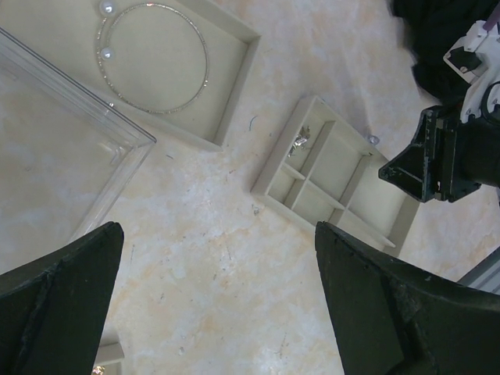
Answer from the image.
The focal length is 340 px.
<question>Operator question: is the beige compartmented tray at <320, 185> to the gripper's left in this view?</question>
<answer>No.</answer>
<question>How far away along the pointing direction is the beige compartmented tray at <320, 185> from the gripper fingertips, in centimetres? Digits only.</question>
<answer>19.5</answer>
